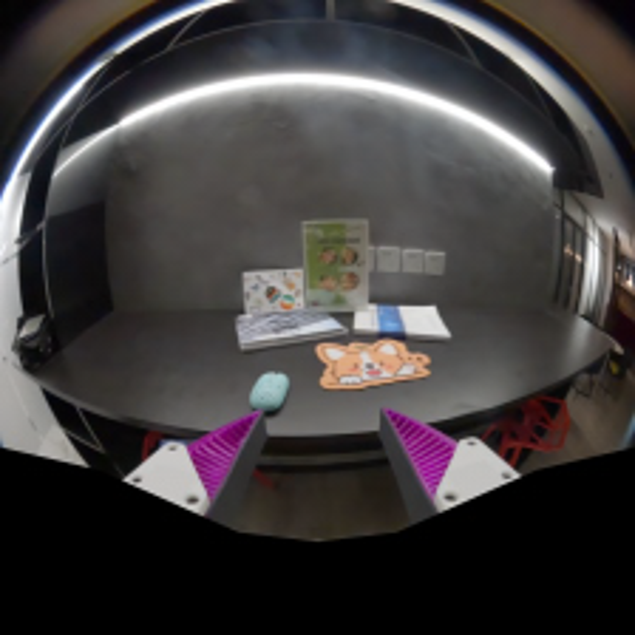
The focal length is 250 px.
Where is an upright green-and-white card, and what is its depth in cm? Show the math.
Position in the image: (335, 265)
Endpoints: (334, 219), (334, 310)
Span in the image = 310 - 219 = 91 px
Real span ≈ 30.8 cm
Depth = focal length · real span / span in the image = 250 · 30.8 / 91 = 84.6 cm
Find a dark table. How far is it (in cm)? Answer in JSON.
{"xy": [171, 364], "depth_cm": 52.9}
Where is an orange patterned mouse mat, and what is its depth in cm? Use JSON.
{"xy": [369, 361], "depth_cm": 57.5}
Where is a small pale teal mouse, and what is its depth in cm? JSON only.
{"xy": [270, 392], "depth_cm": 42.0}
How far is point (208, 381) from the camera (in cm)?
48.2
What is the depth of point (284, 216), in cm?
81.4
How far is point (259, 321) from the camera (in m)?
0.770
